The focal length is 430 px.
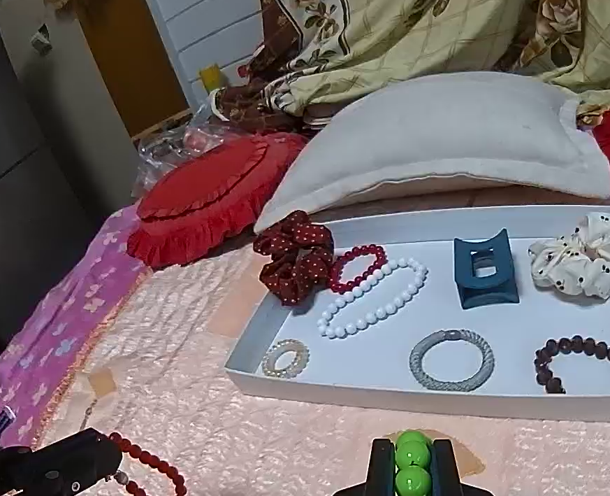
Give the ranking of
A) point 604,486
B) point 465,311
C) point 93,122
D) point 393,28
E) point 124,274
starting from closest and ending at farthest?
point 604,486 → point 465,311 → point 124,274 → point 393,28 → point 93,122

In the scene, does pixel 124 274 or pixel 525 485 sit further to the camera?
pixel 124 274

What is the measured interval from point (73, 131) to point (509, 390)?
6.549 ft

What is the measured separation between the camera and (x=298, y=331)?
0.389 m

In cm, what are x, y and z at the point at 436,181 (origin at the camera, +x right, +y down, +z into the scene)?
(13.5, -7.4, 44.1)

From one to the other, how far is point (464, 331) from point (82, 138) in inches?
74.94

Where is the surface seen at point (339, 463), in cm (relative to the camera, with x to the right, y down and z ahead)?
(1.9, 14.0, 25.6)

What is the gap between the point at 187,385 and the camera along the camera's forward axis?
0.391m

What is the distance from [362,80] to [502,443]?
830 mm

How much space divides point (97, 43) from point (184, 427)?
5.106 feet

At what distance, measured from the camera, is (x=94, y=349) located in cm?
54.6

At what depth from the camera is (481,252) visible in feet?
1.130

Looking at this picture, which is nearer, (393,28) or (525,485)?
(525,485)

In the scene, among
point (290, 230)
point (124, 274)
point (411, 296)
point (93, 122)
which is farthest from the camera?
point (93, 122)

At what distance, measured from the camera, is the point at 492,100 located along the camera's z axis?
446 millimetres

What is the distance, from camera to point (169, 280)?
23.86 inches

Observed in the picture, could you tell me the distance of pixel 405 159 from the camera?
1.511 ft

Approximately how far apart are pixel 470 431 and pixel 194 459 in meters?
0.216

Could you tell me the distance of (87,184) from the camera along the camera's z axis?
182.7cm

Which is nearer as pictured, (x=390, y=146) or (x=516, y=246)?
(x=516, y=246)

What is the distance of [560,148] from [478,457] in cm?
31.8

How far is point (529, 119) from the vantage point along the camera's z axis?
16.00 inches

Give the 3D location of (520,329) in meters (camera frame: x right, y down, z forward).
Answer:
(0.157, 0.057, 0.284)
